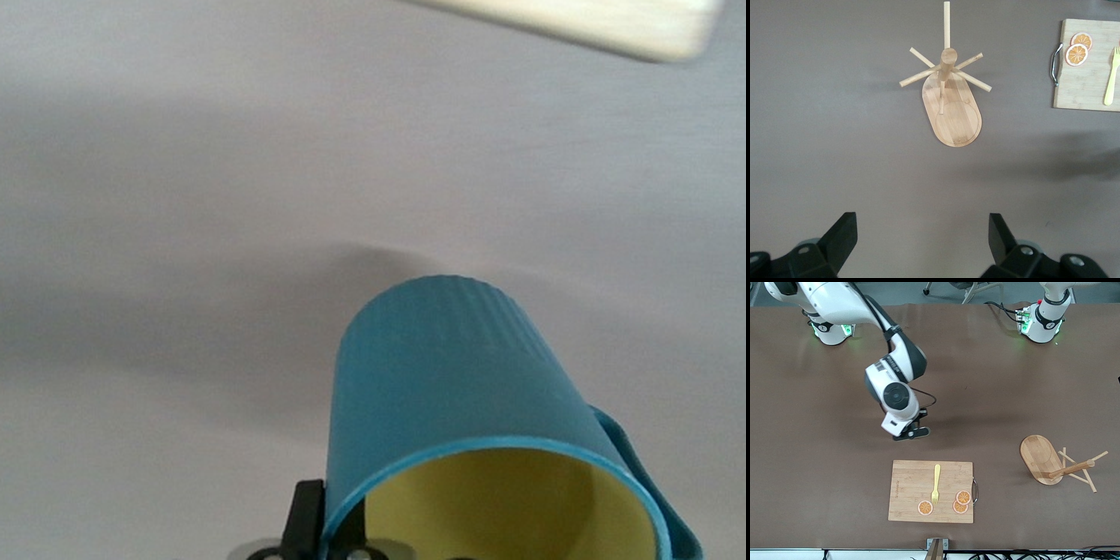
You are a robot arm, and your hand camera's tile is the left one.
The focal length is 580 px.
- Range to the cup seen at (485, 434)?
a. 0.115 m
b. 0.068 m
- a
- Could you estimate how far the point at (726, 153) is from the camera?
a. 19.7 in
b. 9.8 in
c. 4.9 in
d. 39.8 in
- b
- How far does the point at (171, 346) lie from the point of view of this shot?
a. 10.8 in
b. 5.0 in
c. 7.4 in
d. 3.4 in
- a
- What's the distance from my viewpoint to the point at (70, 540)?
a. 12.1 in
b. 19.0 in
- a
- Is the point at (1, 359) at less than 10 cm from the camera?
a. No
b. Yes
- a
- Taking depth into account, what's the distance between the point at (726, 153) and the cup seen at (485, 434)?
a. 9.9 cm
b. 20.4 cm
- b
